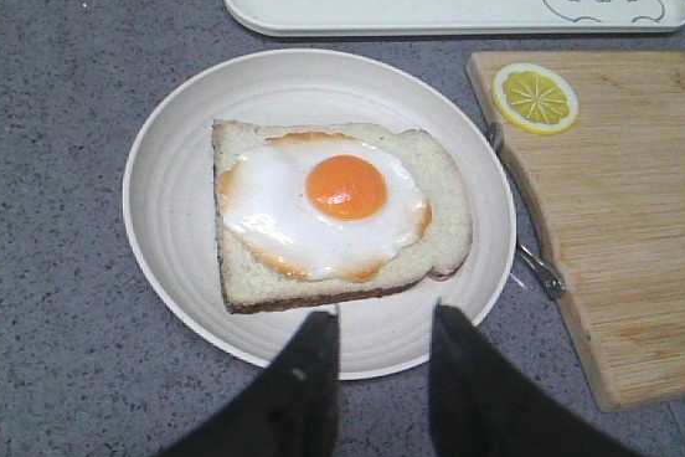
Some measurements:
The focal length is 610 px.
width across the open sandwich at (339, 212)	133 millimetres
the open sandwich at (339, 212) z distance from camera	303 millimetres
